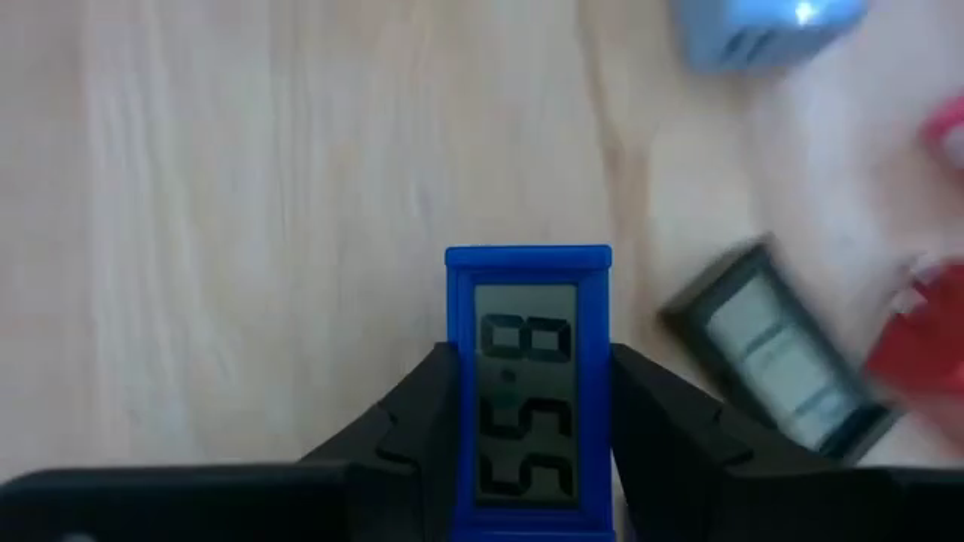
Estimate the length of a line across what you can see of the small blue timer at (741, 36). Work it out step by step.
Real size ~ 5.0 cm
Opposite edges: (680, 36), (836, 36)
Size in the image = 836 - 680 = 156 px
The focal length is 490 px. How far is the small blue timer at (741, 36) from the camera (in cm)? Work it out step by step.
Distance from the camera = focal length * real size / size in the image = 490 * 5.0 / 156 = 15.7 cm
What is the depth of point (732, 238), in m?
0.163
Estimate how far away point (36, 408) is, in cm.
12.2
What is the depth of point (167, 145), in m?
0.139
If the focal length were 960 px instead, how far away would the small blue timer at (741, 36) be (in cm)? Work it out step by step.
Distance from the camera = focal length * real size / size in the image = 960 * 5.0 / 156 = 30.8 cm
